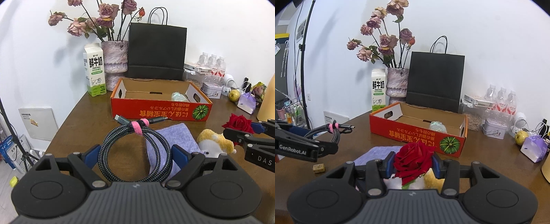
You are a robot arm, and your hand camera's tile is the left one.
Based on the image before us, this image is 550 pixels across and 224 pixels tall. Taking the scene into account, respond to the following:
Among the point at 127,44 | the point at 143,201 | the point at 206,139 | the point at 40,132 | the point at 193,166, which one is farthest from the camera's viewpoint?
the point at 40,132

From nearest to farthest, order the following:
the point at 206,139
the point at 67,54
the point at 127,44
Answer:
the point at 206,139
the point at 127,44
the point at 67,54

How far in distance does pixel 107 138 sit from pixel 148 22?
0.619 meters

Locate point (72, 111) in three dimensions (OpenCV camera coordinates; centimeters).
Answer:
(-24.3, -1.2, 44.1)

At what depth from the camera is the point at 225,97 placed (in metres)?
0.618

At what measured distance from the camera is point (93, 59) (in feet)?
1.551

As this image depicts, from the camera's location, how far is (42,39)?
20.53 inches

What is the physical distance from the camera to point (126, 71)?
56.8 centimetres

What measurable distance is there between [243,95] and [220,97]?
0.467ft

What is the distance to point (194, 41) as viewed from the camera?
0.567 metres

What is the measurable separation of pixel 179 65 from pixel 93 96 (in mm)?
416

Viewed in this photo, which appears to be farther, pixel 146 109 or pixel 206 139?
pixel 146 109

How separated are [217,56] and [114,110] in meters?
0.678

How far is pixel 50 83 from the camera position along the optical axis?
679mm

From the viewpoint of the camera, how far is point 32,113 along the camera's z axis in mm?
778

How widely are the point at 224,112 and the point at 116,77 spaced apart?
1.671ft

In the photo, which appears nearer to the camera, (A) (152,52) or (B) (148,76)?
(A) (152,52)

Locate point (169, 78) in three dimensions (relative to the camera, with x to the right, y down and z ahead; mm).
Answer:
(149, -169, 566)

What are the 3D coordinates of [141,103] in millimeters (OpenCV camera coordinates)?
(14, -35, 371)

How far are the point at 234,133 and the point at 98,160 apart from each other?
186mm

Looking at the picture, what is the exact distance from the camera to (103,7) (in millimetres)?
319

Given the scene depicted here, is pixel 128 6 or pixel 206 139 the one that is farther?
pixel 128 6

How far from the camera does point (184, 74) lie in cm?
56.5
